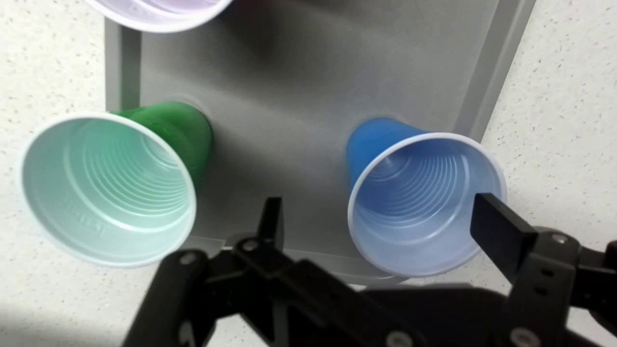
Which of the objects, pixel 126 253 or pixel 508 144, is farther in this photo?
pixel 508 144

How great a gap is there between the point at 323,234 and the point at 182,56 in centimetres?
19.8

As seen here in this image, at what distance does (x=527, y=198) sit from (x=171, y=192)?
1.030 feet

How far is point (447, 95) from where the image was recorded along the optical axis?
294 millimetres

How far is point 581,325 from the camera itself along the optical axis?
375mm

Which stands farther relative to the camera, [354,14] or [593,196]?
[593,196]

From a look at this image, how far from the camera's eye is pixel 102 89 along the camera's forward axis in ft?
0.919

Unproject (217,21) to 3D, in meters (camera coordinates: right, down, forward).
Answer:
(-0.070, -0.114, 0.265)

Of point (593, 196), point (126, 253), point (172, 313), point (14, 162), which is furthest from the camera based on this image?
point (593, 196)

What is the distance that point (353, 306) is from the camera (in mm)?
82

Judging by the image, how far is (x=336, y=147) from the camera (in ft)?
1.006

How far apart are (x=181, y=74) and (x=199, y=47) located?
25mm

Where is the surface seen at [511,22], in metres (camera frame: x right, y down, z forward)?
(0.156, -0.117, 0.274)

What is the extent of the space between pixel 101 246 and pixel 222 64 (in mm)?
156

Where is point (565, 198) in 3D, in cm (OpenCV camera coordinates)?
(24.1, 2.3, 33.5)

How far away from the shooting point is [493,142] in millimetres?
312

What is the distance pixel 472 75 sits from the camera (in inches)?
11.33

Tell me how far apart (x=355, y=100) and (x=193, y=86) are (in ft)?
0.431

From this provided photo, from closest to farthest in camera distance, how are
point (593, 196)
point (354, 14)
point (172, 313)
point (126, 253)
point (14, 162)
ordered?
point (172, 313) → point (126, 253) → point (354, 14) → point (14, 162) → point (593, 196)

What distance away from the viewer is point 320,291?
0.088 metres

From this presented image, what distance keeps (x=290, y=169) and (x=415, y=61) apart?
0.446ft

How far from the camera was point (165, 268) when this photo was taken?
10.5 cm
